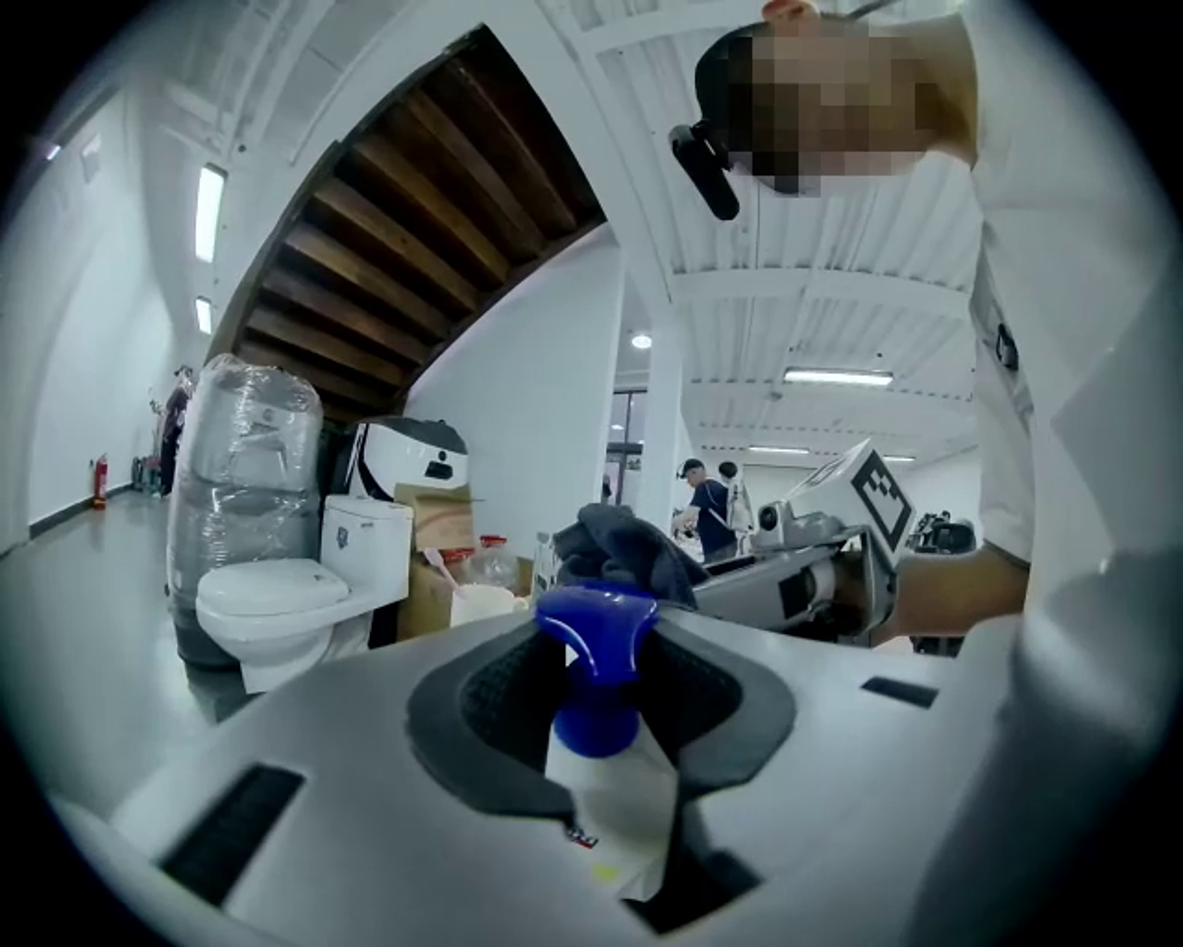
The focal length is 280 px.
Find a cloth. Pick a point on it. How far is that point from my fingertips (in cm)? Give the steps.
Where the fingertips would meet: at (610, 600), depth ~ 11.0 cm
Cloth: at (610, 544), depth ~ 13.6 cm
Ahead = object depth - fingertip depth = 13.6 - 11.0 = 2.6 cm
Right of the fingertips ~ 0.2 cm
Down from the fingertips ~ -1.7 cm
Total distance = sqrt(ahead**2 + right**2 + down**2) = sqrt(2.6**2 + 0.2**2 + (-1.7)**2) = 3.1 cm
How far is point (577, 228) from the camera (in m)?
1.390
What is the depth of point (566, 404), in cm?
140.1
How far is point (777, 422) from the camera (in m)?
4.342
